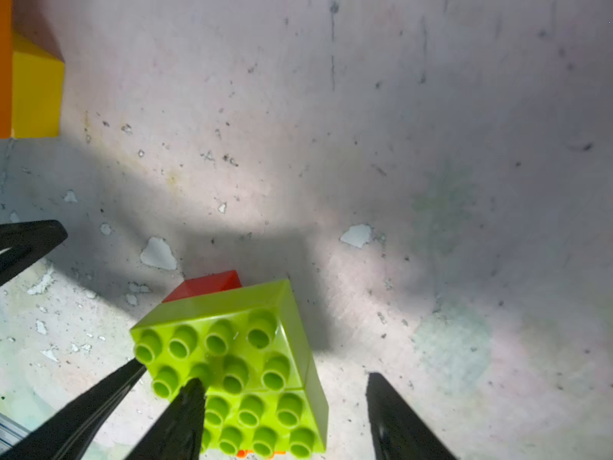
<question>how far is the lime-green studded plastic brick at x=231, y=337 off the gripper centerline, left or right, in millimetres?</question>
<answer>Left 17 millimetres</answer>
